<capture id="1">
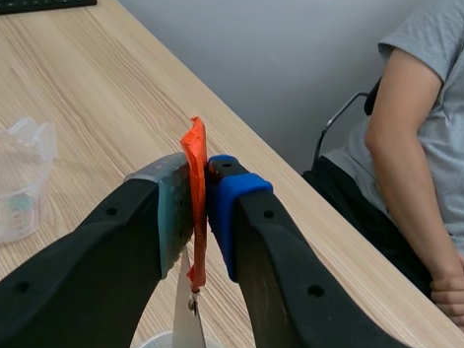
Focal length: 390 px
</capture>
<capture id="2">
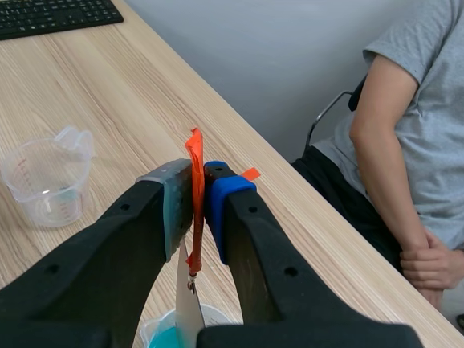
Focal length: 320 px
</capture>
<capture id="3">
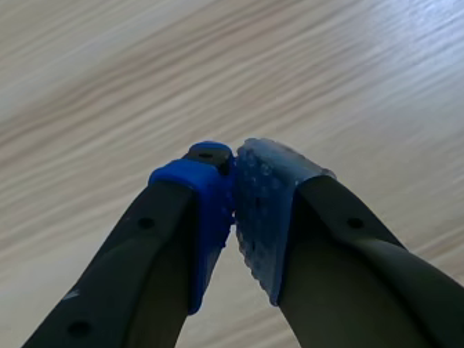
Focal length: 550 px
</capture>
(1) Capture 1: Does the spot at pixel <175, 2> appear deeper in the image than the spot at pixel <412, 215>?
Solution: yes
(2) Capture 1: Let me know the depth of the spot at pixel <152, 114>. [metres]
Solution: 0.585m
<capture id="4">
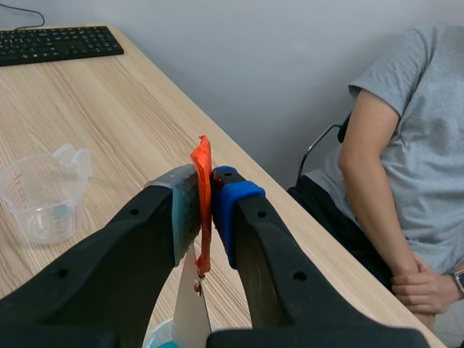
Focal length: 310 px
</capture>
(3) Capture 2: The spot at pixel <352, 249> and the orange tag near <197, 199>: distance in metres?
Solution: 0.438m
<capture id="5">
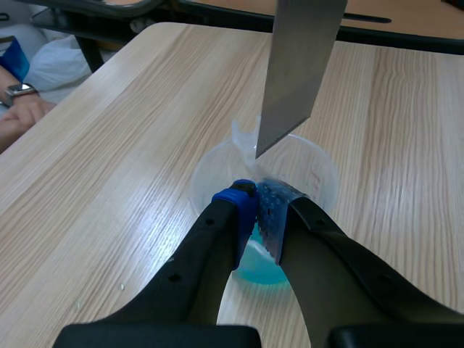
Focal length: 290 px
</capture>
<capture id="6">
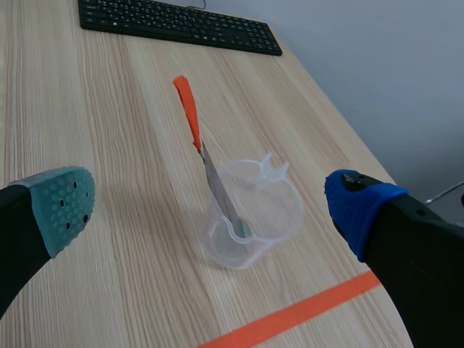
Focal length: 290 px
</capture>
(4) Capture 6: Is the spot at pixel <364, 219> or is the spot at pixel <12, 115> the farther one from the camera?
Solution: the spot at pixel <12, 115>
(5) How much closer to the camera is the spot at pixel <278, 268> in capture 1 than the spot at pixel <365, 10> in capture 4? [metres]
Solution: 0.718m
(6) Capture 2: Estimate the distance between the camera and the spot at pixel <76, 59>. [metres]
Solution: 0.610m
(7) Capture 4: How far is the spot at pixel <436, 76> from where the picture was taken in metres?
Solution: 0.670m
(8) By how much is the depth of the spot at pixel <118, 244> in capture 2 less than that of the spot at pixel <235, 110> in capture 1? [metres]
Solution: 1.009m
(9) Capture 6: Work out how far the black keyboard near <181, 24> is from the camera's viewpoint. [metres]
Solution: 0.561m
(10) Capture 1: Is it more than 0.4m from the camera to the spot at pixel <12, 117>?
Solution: yes
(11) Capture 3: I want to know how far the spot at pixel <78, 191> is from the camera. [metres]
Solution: 0.263m
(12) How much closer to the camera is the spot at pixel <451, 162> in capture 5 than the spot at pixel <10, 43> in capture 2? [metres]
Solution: 0.304m
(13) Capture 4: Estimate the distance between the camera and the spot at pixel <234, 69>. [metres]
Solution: 0.921m
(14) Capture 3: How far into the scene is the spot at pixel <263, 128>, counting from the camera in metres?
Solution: 0.250m
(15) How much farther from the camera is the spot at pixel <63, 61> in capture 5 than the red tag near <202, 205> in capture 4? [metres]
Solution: 1.487m
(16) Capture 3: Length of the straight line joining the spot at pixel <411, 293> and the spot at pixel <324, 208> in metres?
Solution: 0.024m
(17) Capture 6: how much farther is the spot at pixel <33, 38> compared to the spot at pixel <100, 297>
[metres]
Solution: 0.169m
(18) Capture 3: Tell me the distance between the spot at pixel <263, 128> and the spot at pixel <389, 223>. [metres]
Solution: 0.068m
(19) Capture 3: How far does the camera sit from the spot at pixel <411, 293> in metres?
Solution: 0.075m
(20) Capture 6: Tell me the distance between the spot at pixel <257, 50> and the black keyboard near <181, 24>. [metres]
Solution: 0.171m
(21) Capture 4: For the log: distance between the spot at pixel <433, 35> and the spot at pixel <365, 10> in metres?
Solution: 0.188m
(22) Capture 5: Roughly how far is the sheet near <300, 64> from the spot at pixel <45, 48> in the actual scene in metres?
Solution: 2.062m
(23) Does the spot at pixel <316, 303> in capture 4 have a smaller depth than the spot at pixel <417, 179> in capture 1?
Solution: yes
